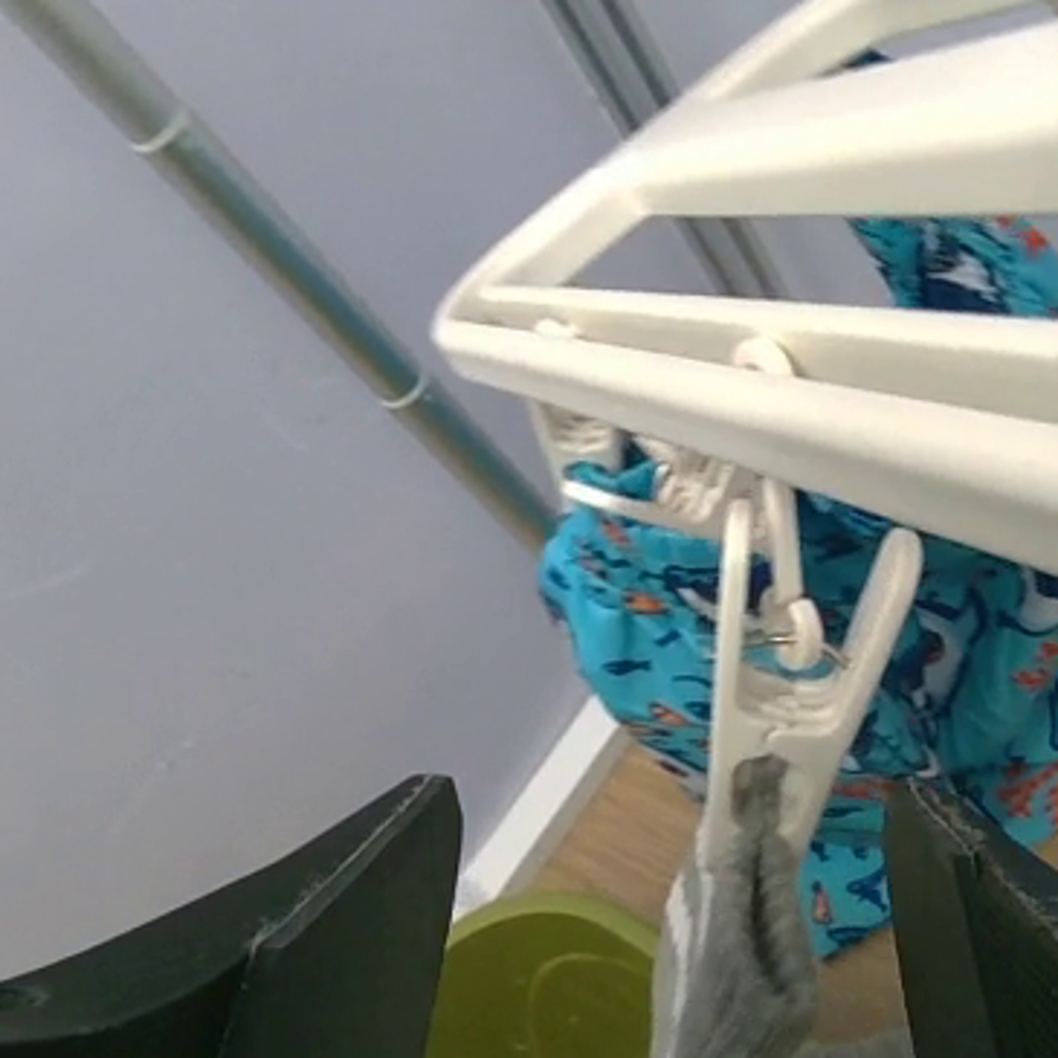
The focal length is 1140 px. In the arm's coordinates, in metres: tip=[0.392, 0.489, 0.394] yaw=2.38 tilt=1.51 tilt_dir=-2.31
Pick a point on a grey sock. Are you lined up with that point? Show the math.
Grey sock: pixel (729, 998)
Going straight down, the gripper lands at: (754, 893)
Error right in the image: about -0.005 m
Error up in the image: about -0.015 m
Image right, in the arm's axes = (cos(yaw), sin(yaw)) = (cos(2.38), sin(2.38)) = (-0.724, 0.690)
Image up, in the arm's axes = (-sin(yaw), cos(yaw)) = (-0.690, -0.724)
Move = error right * image right + error up * image up = -0.005 * (-0.724, 0.690) + (-0.015) * (-0.690, -0.724) = (0.014, 0.007) m
Goal = tip + move = (0.392, 0.489) + (0.014, 0.007) = (0.406, 0.496) m
Distance to move = sqrt(0.014^2 + 0.007^2) = 0.016 m
Lined up (within 0.02 m)? 0.016 < 0.02, so yes
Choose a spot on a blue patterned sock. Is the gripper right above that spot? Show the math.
Blue patterned sock: pixel (975, 650)
Going straight down, the gripper lands at: (754, 893)
Error right in the image: about 0.002 m
Error up in the image: about 0.187 m
Image right, in the arm's axes = (cos(yaw), sin(yaw)) = (cos(2.38), sin(2.38)) = (-0.724, 0.690)
Image up, in the arm's axes = (-sin(yaw), cos(yaw)) = (-0.690, -0.724)
Move = error right * image right + error up * image up = 0.002 * (-0.724, 0.690) + 0.187 * (-0.690, -0.724) = (-0.130, -0.134) m
Goal = tip + move = (0.392, 0.489) + (-0.130, -0.134) = (0.262, 0.355) m
Distance to move = sqrt((-0.130)^2 + (-0.134)^2) = 0.187 m
Lined up (within 0.02 m)? 0.187 >= 0.02, so no
